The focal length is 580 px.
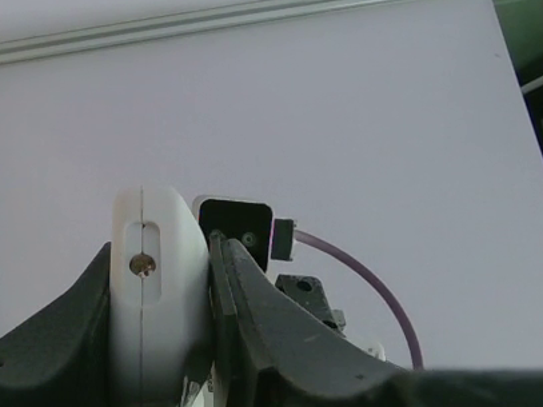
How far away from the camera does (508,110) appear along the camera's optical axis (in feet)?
3.213

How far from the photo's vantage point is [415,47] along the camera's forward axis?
3.185ft

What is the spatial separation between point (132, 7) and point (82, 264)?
40.0 cm

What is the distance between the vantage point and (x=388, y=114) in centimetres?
94.8

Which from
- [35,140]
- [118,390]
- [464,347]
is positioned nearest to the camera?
[118,390]

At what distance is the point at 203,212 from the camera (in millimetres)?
308

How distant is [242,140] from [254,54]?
5.73 inches

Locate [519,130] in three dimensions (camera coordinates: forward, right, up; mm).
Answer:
(978, 384, 118)

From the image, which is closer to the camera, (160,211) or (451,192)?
(160,211)

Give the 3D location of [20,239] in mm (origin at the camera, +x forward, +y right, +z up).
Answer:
(836, -384, -56)

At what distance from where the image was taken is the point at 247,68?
0.925 metres

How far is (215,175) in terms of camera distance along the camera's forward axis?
2.940 feet

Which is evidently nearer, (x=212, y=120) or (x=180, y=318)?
(x=180, y=318)

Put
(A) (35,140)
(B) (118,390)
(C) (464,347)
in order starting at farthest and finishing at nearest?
(C) (464,347), (A) (35,140), (B) (118,390)

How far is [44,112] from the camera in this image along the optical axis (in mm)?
867

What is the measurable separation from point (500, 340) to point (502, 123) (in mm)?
334

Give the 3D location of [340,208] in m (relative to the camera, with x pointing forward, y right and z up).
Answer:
(0.917, 0.101, -0.007)

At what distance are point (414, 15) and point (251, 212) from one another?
772 mm

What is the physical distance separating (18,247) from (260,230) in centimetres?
64.5

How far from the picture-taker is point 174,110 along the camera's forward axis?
35.40 inches

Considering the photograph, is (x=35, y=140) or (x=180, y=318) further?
(x=35, y=140)

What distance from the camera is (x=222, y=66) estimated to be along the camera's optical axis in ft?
3.017

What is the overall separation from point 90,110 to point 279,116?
0.301 meters
